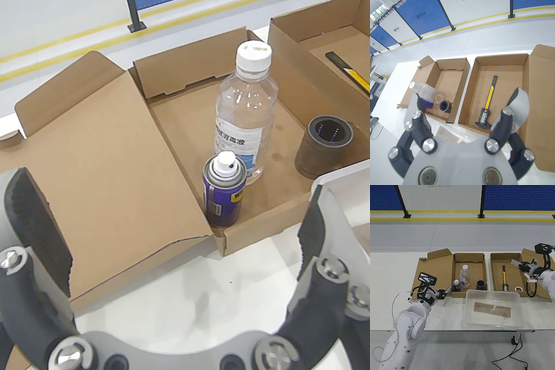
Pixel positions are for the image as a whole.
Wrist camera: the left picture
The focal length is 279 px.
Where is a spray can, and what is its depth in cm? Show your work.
Location: (223, 195)
Edge pixels: (203, 190), (244, 190)
Apparent size = 244 − 203 = 41 px
True size ≈ 4.0 cm
Distance from the camera = focal length × true size ÷ apparent size = 279 × 4.0 ÷ 41 = 27.2 cm
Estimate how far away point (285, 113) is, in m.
0.44
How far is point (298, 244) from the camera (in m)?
0.33
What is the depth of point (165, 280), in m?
0.32
